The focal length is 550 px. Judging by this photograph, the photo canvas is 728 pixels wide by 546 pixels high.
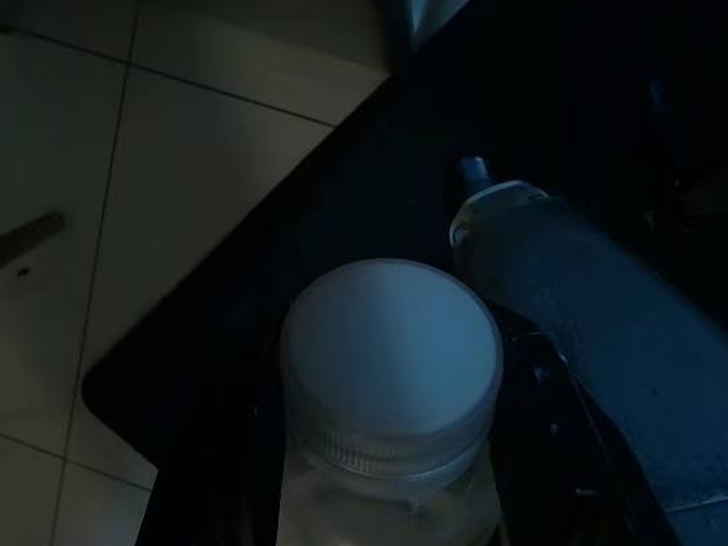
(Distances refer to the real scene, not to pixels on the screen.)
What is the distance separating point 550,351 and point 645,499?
24mm

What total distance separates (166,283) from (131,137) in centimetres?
18.0

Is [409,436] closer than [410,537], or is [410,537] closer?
[409,436]

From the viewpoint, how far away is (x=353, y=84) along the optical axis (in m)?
0.557

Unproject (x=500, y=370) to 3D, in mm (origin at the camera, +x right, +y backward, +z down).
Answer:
(20, -80, 14)

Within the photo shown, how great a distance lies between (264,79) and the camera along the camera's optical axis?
575mm

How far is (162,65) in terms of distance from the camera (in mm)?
590

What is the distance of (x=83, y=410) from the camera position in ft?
2.503

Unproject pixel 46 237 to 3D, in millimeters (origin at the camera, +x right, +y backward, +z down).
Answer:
(-397, -662, -45)

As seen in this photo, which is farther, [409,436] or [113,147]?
[113,147]

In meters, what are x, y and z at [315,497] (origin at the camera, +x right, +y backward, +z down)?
(-0.008, -0.096, 0.039)

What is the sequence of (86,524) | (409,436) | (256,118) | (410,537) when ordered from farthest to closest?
(86,524)
(256,118)
(410,537)
(409,436)

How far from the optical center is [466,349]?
0.265ft

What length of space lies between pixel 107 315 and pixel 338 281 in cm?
70.3

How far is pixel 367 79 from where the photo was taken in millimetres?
552

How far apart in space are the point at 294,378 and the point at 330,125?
53.2 cm

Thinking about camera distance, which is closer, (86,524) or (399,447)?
(399,447)

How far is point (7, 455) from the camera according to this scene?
80.1 centimetres

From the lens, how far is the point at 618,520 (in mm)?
64

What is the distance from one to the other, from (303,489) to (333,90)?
0.521 metres

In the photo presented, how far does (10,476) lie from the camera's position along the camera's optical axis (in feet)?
2.659

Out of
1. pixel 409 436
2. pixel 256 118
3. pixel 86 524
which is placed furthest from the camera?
pixel 86 524
